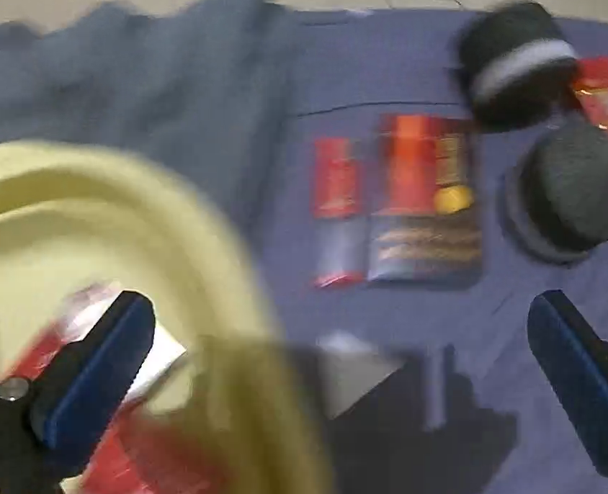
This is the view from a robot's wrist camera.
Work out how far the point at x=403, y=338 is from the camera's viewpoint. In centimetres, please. about 21 cm
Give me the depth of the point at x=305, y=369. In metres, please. about 0.21 m
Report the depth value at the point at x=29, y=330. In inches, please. about 8 in
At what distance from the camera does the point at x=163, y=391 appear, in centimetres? about 19 cm
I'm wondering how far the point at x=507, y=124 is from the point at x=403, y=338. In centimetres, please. about 15 cm
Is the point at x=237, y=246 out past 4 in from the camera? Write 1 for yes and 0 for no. 1
